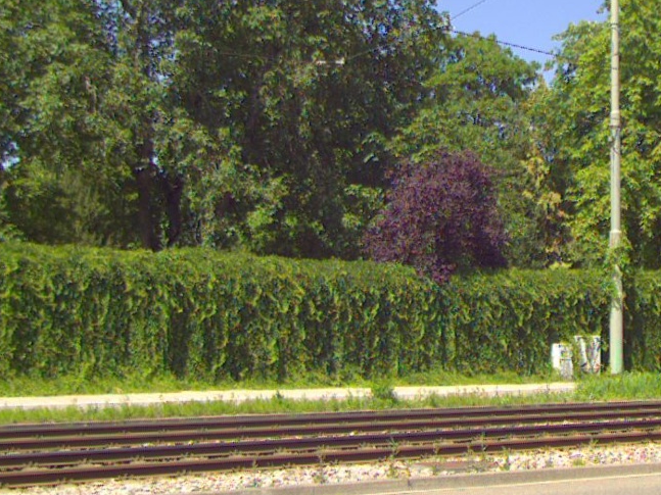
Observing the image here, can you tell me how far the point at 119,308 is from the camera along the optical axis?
21324 millimetres

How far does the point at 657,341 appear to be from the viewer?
29.2m

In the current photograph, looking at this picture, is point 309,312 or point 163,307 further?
point 309,312

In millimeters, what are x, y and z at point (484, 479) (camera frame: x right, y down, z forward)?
(1497, 2163, 9587)

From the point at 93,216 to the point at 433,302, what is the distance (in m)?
37.0

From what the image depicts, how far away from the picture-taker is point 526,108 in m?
46.8

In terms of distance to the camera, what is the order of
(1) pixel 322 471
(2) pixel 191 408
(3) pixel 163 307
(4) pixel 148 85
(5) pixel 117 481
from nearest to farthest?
(5) pixel 117 481 < (1) pixel 322 471 < (2) pixel 191 408 < (3) pixel 163 307 < (4) pixel 148 85

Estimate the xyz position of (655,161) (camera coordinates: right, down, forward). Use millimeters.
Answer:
(11733, -2956, 35914)

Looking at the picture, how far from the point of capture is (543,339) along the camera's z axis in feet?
88.9

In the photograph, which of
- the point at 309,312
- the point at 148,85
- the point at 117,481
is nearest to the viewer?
the point at 117,481

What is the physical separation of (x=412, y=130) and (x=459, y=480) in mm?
19839

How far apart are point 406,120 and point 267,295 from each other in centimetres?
865

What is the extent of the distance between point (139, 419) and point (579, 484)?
7.90m

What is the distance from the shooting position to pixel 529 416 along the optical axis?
16667mm

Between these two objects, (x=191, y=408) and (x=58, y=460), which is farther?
(x=191, y=408)

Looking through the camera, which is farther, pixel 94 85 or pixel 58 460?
pixel 94 85

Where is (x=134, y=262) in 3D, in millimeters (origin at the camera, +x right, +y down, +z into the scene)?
(-4116, 339, 21491)

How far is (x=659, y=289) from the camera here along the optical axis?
29.1m

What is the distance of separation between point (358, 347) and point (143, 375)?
5.52 metres

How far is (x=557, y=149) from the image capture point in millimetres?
44493

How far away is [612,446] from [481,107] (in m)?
40.3

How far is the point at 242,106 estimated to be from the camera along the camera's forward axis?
31.9 m

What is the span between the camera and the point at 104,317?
21083 mm
